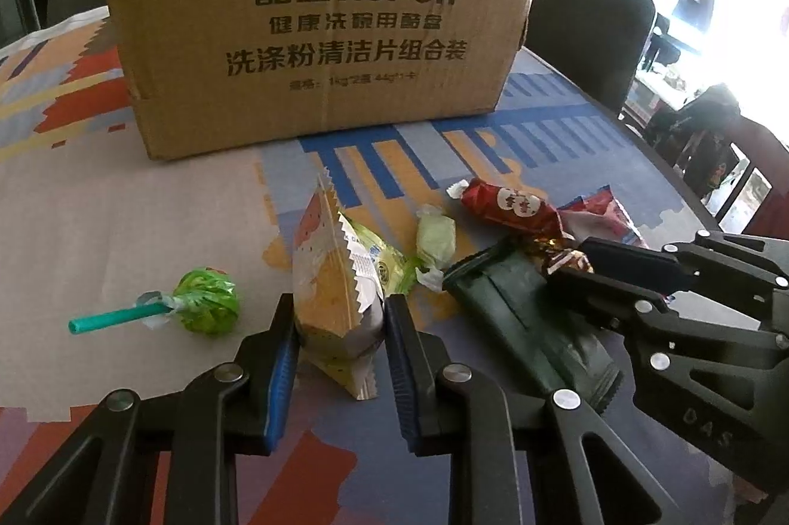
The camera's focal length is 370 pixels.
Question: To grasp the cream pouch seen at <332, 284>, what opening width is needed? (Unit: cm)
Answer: 2.5 cm

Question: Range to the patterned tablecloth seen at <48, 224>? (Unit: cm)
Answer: 15.8 cm

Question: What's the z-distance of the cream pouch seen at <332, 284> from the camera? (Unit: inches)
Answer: 3.9 in

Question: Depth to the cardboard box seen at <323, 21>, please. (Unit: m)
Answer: 0.157 m

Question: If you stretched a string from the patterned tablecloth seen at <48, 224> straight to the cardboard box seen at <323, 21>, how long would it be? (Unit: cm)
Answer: 18.4 cm

